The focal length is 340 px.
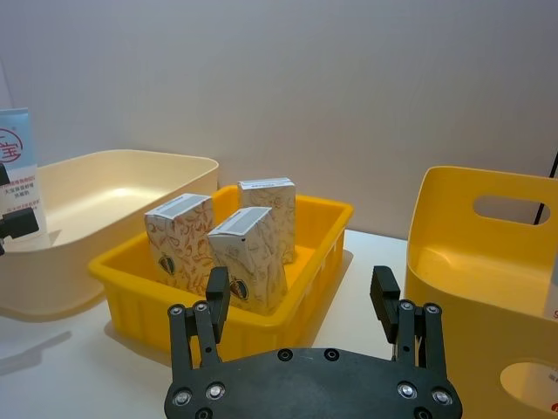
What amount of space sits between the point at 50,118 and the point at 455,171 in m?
0.769

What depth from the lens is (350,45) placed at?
0.439 m

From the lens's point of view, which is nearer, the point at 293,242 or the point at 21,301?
the point at 21,301

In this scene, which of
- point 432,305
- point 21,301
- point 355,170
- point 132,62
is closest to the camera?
point 432,305

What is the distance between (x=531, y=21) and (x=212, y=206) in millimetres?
392

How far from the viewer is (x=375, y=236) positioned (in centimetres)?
50.9

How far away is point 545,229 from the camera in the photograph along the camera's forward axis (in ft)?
1.316

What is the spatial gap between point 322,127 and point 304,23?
137 millimetres

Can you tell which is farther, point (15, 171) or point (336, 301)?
point (15, 171)

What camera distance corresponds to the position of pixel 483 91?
1.320 ft

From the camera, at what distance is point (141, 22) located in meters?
0.540

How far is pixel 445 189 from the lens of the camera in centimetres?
43.0

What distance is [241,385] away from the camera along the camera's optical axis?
11.2 centimetres

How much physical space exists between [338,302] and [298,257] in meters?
0.091

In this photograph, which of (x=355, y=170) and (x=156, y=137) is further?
(x=156, y=137)

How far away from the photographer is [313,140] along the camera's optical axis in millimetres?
504

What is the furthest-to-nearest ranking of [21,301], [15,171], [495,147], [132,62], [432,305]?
[132,62] → [495,147] → [15,171] → [21,301] → [432,305]

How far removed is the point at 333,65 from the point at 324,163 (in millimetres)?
135

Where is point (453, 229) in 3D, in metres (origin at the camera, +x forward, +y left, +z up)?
(0.443, -0.225, -0.026)

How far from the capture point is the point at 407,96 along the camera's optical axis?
0.435m

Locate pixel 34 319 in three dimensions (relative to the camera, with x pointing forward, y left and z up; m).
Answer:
(0.327, 0.237, -0.106)

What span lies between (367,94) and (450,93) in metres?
0.100

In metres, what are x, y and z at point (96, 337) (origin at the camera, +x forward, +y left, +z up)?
(0.308, 0.167, -0.116)
